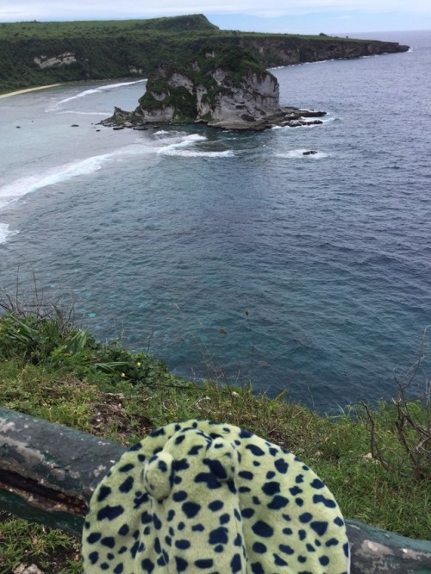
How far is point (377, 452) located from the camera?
4363 millimetres

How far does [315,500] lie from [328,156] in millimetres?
50585

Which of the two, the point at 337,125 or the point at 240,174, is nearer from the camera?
the point at 240,174

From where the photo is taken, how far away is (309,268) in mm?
26922

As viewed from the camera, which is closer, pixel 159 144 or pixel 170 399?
pixel 170 399

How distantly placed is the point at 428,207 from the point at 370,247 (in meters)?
9.28

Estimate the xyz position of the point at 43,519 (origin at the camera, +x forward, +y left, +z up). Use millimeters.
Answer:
(2396, 818, -1105)

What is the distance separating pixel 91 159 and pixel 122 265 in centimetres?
2630

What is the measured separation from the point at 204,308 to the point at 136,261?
7.03m

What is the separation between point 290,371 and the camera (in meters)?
18.8

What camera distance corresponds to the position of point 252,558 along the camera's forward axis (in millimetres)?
1603

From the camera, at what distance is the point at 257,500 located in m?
1.65

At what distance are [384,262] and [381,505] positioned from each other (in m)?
25.1

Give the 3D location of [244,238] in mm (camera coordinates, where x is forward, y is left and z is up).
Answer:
(30938, -1773, 2990)

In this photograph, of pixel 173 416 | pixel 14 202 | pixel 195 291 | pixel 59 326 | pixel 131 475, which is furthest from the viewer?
pixel 14 202

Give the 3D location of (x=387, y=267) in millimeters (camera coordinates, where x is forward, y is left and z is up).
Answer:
(27062, -9235, 1042)

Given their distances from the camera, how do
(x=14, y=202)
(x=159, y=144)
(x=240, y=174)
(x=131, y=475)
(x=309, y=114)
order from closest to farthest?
(x=131, y=475)
(x=14, y=202)
(x=240, y=174)
(x=159, y=144)
(x=309, y=114)

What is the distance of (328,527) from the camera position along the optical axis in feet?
5.47

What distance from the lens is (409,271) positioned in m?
26.6

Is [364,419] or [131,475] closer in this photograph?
[131,475]

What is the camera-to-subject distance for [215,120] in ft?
220

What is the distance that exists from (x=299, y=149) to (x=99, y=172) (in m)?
20.7

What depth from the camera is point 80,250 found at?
97.3ft
